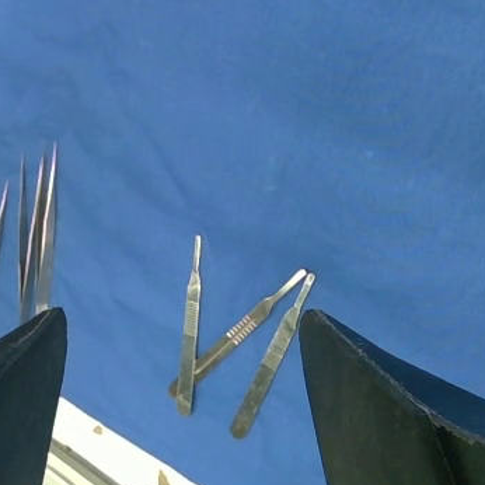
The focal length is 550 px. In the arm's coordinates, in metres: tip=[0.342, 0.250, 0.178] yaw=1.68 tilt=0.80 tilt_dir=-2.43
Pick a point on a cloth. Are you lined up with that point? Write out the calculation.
Cloth: at (367, 98)
Where the gripper would land if it went straight down: (341, 226)
Gap right in the picture ≈ 0.009 m
Gap up in the picture ≈ 0.063 m
Picture right, in the arm's axes = (cos(yaw), sin(yaw)) = (cos(1.68), sin(1.68)) = (-0.109, 0.994)
Picture up, in the arm's axes = (-sin(yaw), cos(yaw)) = (-0.994, -0.109)
Move = gap right × picture right + gap up × picture up = 0.009 × (-0.109, 0.994) + 0.063 × (-0.994, -0.109) = (-0.064, 0.002) m
Goal = tip + move = (0.342, 0.250) + (-0.064, 0.002) = (0.278, 0.252) m
Length of the move = √((-0.064)² + 0.002²) = 0.064 m
Lined up (within 0.02 m)? 0.064 ≥ 0.02, so no
